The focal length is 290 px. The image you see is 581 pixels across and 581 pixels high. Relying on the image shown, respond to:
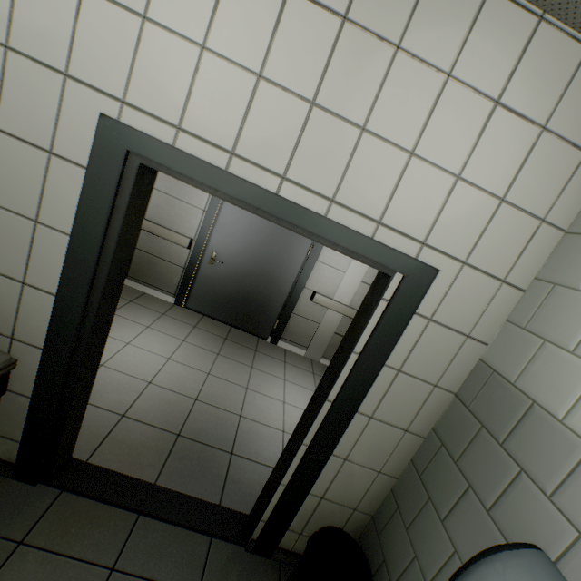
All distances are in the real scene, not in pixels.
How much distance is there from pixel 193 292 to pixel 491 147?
4337mm

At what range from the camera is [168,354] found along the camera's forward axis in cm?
355

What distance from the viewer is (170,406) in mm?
2828

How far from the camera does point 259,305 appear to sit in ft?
15.9

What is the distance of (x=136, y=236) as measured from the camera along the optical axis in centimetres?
160

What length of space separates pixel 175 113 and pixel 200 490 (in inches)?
97.8

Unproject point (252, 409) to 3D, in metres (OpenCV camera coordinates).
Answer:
(-0.43, 1.35, 3.28)

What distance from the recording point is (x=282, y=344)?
5051 millimetres

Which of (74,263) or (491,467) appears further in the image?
(74,263)

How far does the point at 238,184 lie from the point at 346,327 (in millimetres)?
4008

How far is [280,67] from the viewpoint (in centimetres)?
124

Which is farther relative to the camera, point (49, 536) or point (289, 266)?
point (289, 266)

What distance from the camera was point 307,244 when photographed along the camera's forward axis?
4.59 m

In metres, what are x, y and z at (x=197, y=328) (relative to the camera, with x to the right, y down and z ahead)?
(-1.42, 0.57, 4.43)

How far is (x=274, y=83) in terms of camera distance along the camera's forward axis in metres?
1.26

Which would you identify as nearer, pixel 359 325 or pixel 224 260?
pixel 359 325

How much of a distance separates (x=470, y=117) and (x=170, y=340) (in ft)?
12.4

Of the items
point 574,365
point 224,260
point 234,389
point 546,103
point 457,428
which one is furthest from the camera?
point 224,260

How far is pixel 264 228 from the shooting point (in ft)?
14.8

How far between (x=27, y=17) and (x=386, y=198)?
1687mm

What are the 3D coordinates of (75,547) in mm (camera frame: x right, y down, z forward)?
(-1202, 1441, 1626)

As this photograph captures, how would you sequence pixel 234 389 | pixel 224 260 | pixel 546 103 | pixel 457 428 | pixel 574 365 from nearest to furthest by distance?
pixel 574 365
pixel 546 103
pixel 457 428
pixel 234 389
pixel 224 260

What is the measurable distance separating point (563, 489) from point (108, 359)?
353 cm
